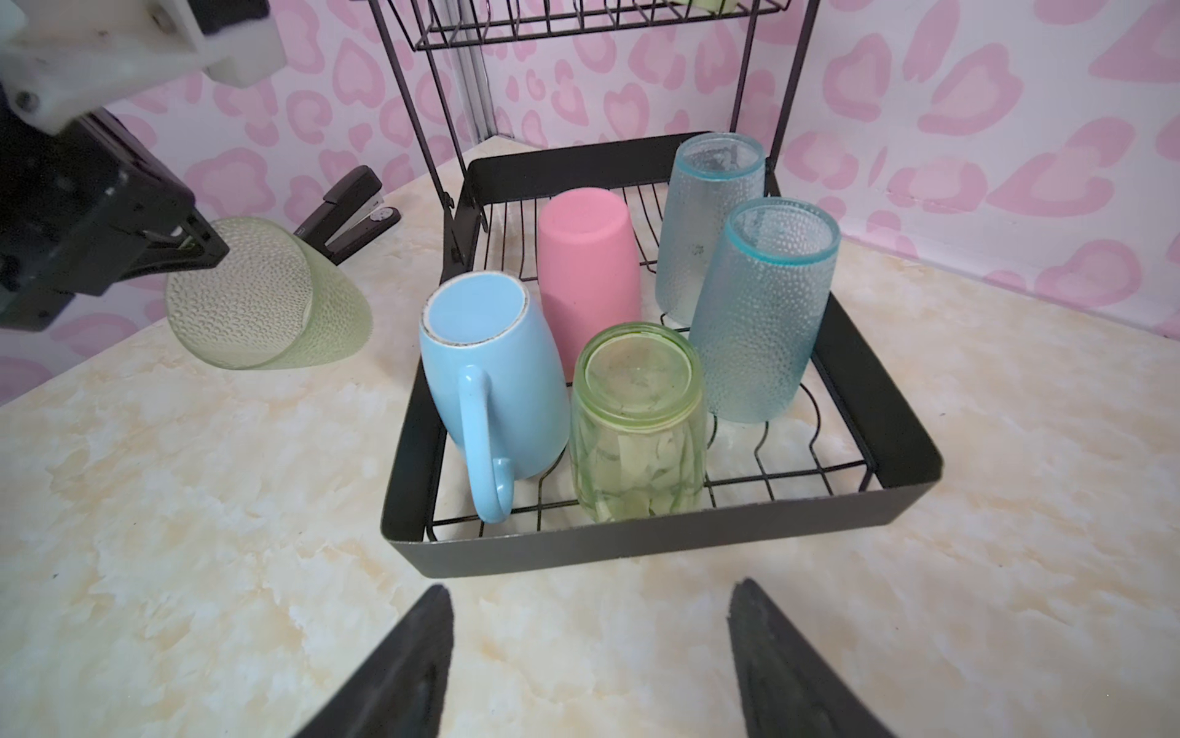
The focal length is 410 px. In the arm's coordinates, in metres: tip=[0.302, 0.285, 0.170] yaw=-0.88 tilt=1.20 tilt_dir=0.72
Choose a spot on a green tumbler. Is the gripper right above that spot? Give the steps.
Green tumbler: at (638, 422)
Spot straight below the gripper: (612, 697)
Gap right in the image: about 0.021 m
Gap up in the image: about 0.080 m
Image right, in the arm's axes = (cos(yaw), sin(yaw)) = (cos(-0.88), sin(-0.88)) = (0.637, -0.771)
Image up, in the arm's axes = (-sin(yaw), cos(yaw)) = (0.771, 0.637)
Move = gap right * image right + gap up * image up = 0.021 * (0.637, -0.771) + 0.080 * (0.771, 0.637) = (0.075, 0.035) m
New position = tip + move = (0.302, 0.285) + (0.075, 0.035) = (0.377, 0.320) m
Length of the move = sqrt(0.075^2 + 0.035^2) = 0.083 m
Lined up (within 0.02 m)? 0.083 >= 0.02, so no
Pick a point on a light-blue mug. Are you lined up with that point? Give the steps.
Light-blue mug: at (492, 377)
Spot straight below the gripper: (612, 697)
Gap right in the image: about -0.049 m
Gap up in the image: about 0.110 m
Image right, in the arm's axes = (cos(yaw), sin(yaw)) = (cos(-0.88), sin(-0.88)) = (0.637, -0.771)
Image up, in the arm's axes = (-sin(yaw), cos(yaw)) = (0.771, 0.637)
Move = gap right * image right + gap up * image up = -0.049 * (0.637, -0.771) + 0.110 * (0.771, 0.637) = (0.054, 0.108) m
New position = tip + move = (0.302, 0.285) + (0.054, 0.108) = (0.356, 0.393) m
Length of the move = sqrt(0.054^2 + 0.108^2) = 0.121 m
Lined up (within 0.02 m)? 0.121 >= 0.02, so no
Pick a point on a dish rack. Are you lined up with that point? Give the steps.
Dish rack: at (638, 549)
Spot straight below the gripper: (612, 697)
Gap right in the image: about 0.019 m
Gap up in the image: about 0.058 m
Image right, in the arm's axes = (cos(yaw), sin(yaw)) = (cos(-0.88), sin(-0.88)) = (0.637, -0.771)
Image up, in the arm's axes = (-sin(yaw), cos(yaw)) = (0.771, 0.637)
Move = gap right * image right + gap up * image up = 0.019 * (0.637, -0.771) + 0.058 * (0.771, 0.637) = (0.057, 0.022) m
New position = tip + move = (0.302, 0.285) + (0.057, 0.022) = (0.359, 0.307) m
Length of the move = sqrt(0.057^2 + 0.022^2) = 0.061 m
Lined up (within 0.02 m)? 0.061 >= 0.02, so no
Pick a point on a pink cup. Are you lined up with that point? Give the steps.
Pink cup: at (587, 268)
Spot straight below the gripper: (612, 697)
Gap right in the image: about 0.000 m
Gap up in the image: about 0.191 m
Image right, in the arm's axes = (cos(yaw), sin(yaw)) = (cos(-0.88), sin(-0.88)) = (0.637, -0.771)
Image up, in the arm's axes = (-sin(yaw), cos(yaw)) = (0.771, 0.637)
Move = gap right * image right + gap up * image up = 0.000 * (0.637, -0.771) + 0.191 * (0.771, 0.637) = (0.147, 0.122) m
New position = tip + move = (0.302, 0.285) + (0.147, 0.122) = (0.449, 0.407) m
Length of the move = sqrt(0.147^2 + 0.122^2) = 0.191 m
Lined up (within 0.02 m)? 0.191 >= 0.02, so no
